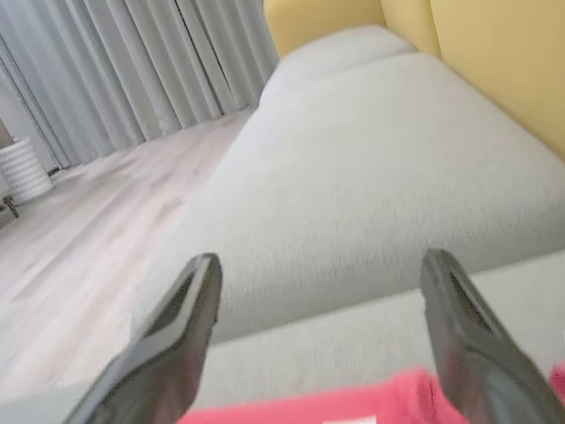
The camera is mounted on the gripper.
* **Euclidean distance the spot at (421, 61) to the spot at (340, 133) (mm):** 532
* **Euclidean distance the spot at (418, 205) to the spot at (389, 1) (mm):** 1832
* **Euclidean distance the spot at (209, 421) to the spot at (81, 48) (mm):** 3811
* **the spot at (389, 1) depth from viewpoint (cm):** 210
